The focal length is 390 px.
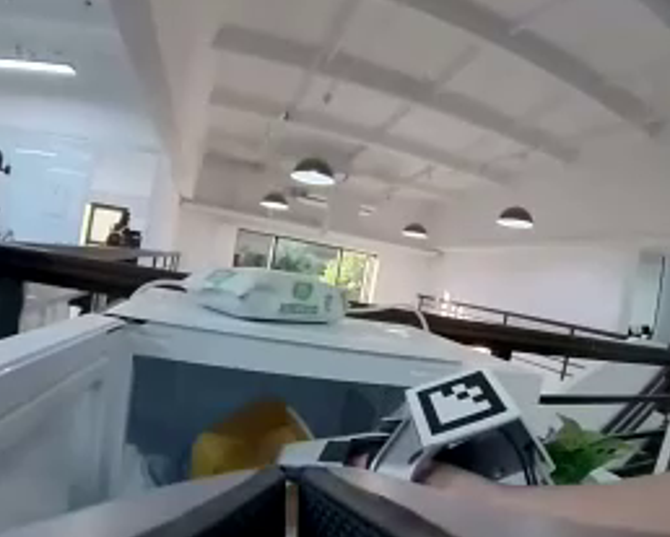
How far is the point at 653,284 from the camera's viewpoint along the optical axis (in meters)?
5.086

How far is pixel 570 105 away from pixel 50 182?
6.609 metres

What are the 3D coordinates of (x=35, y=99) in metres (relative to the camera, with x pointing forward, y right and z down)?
(3.975, -3.797, -2.226)

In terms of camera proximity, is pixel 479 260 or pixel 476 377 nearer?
pixel 476 377

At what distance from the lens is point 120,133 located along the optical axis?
4.486 meters

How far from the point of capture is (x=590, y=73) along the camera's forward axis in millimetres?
3813

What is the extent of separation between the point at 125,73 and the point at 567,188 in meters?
6.436

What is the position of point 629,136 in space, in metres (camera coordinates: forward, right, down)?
(4.753, 4.133, -1.833)

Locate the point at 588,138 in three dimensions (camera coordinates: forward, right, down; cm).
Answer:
(519.0, 372.9, -188.9)

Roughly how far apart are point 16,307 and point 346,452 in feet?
2.484

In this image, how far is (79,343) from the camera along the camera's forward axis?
20.7cm

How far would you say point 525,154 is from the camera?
18.819 ft

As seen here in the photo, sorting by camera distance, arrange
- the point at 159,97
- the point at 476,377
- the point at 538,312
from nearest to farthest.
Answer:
the point at 476,377 → the point at 159,97 → the point at 538,312

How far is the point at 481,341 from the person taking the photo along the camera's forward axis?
1146 millimetres

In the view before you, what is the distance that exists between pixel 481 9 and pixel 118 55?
4231 mm

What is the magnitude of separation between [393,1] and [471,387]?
3.780 m

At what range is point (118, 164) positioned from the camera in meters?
4.540

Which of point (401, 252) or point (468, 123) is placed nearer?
point (468, 123)

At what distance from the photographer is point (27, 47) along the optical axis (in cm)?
369.3

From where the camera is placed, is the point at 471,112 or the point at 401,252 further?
the point at 401,252

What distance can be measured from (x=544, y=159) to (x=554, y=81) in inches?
76.46

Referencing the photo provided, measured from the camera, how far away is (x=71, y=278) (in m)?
0.784

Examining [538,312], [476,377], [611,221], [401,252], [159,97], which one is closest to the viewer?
[476,377]
